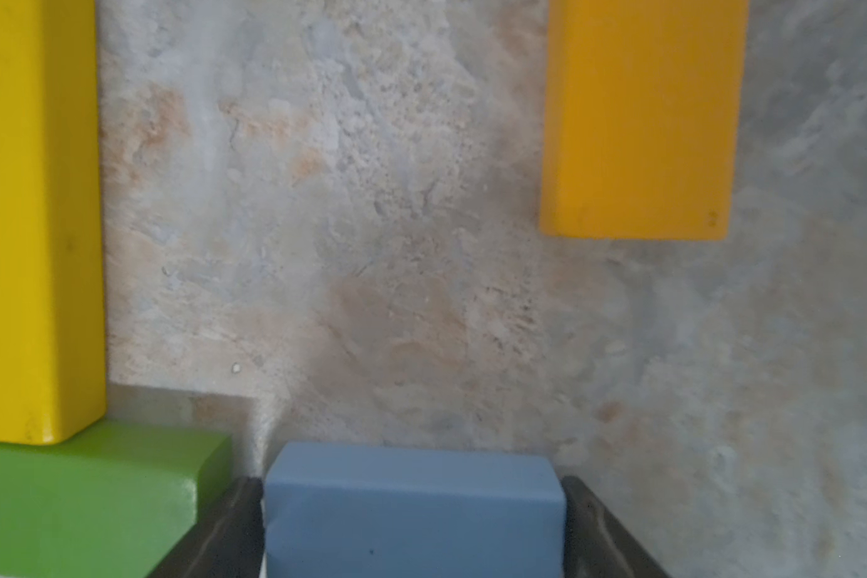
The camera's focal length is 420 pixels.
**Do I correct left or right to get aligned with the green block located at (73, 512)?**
left

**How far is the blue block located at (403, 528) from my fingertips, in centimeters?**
1.3

